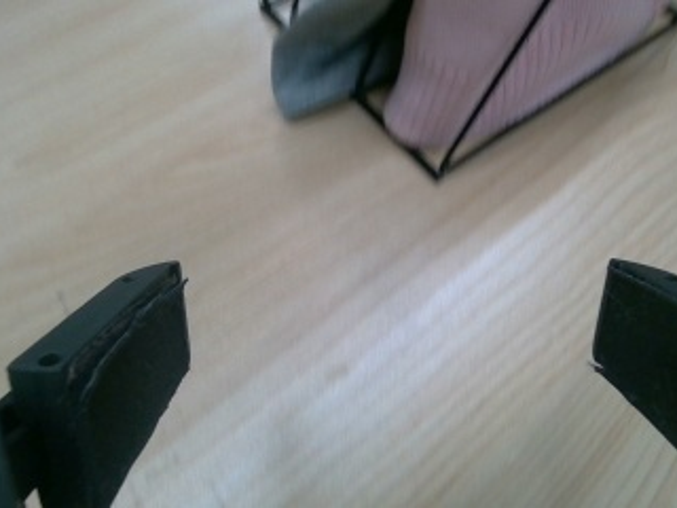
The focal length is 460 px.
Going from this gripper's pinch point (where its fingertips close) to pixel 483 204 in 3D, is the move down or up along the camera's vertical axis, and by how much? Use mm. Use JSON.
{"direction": "up", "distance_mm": 29}

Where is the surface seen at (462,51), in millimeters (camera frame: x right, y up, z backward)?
(47, 77, -175)

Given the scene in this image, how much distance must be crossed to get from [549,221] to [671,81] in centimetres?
12.0

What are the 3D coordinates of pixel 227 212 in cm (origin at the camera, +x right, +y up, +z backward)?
(-5.0, 1.9, -20.6)

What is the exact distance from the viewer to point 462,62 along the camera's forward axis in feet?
0.582

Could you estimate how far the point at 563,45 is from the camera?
0.203 m

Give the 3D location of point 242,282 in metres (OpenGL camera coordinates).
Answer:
(-0.040, -0.012, -0.190)

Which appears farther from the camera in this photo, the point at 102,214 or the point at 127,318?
the point at 102,214

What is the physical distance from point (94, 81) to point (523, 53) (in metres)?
0.218

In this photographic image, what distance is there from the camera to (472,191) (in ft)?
0.687

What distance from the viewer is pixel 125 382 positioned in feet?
0.239

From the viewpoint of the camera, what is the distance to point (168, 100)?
23.9 centimetres

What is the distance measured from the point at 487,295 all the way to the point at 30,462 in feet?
0.530

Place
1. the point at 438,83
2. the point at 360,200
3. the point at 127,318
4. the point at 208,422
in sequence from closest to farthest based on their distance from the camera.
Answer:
the point at 127,318, the point at 208,422, the point at 438,83, the point at 360,200

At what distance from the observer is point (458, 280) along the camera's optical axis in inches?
7.45

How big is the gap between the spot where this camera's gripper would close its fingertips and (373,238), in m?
0.088

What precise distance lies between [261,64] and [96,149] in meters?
0.097

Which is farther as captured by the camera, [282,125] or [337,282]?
[282,125]

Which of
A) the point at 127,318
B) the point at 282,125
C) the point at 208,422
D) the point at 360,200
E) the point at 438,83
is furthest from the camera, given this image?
the point at 282,125

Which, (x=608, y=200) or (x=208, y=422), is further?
(x=608, y=200)

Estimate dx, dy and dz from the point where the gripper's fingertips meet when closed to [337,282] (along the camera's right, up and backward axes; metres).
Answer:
(-0.011, -0.005, -0.077)

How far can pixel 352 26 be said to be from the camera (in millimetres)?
206

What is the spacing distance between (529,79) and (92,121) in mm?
215

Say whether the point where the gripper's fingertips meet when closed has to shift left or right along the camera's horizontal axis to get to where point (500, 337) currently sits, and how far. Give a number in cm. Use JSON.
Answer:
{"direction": "right", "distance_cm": 5.2}

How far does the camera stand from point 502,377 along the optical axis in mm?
170

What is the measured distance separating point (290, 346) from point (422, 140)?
11.1cm

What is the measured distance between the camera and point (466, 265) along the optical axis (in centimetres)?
19.2
